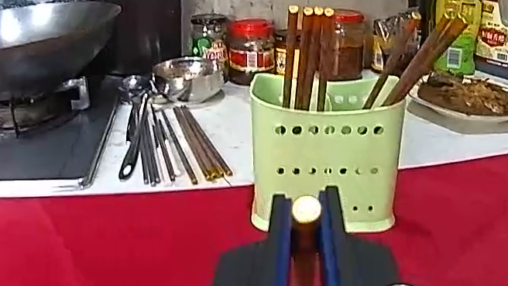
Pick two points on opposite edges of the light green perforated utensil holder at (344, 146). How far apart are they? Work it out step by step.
True span ~ 13.4 cm
Edges: (252, 151), (399, 155)
Span in the image = sqrt((399 - 252)**2 + (155 - 151)**2) = 147 px
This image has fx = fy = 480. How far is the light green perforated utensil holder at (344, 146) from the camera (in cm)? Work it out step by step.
Distance from the camera = focal length * true span / span in the image = 480 * 13.4 / 147 = 43.8 cm
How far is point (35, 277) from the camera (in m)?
0.353
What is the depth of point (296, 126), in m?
0.420
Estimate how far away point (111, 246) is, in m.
0.409
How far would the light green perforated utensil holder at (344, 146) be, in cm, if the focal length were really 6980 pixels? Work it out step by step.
Distance from the camera = focal length * true span / span in the image = 6980 * 13.4 / 147 = 636.3 cm
